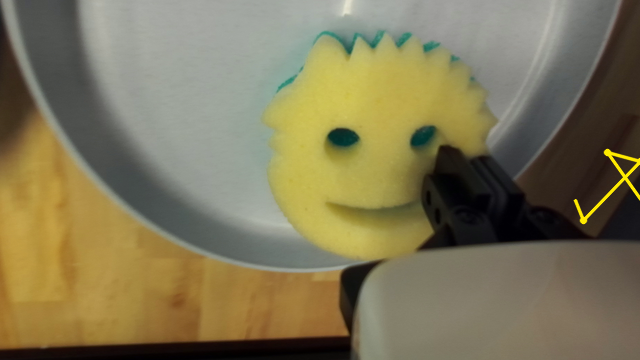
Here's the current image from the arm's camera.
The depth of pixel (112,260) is two hundred four millimetres.
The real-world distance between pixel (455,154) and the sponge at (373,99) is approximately thirty-nine millimetres.
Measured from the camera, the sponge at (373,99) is one hundred thirty-nine millimetres away.
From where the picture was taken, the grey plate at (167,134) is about one hundred seventy-two millimetres away.
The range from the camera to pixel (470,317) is sixty-four millimetres.
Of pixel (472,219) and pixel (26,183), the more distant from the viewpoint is pixel (26,183).
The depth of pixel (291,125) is one hundred forty-one millimetres.
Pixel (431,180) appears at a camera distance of one hundred forty millimetres.
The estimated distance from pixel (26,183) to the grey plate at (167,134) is seventy-four millimetres.
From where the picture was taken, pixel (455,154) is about one hundred forty millimetres away.
